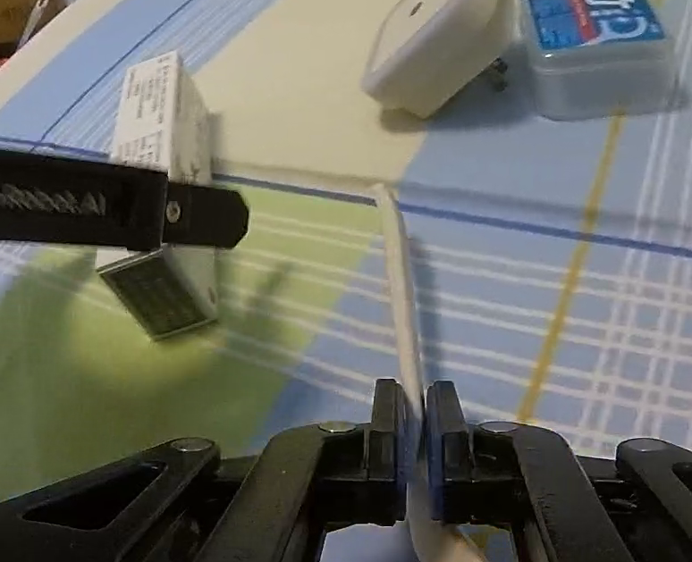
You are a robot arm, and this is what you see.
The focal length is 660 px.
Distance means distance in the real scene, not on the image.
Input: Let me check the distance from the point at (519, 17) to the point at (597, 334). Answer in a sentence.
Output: My estimate is 13.9 centimetres.
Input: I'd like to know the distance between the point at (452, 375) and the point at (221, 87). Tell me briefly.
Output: Estimated: 20.3 centimetres.
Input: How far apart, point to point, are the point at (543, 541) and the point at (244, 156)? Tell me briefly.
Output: About 23.3 centimetres.
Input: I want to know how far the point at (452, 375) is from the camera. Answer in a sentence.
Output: That's 18.5 centimetres.
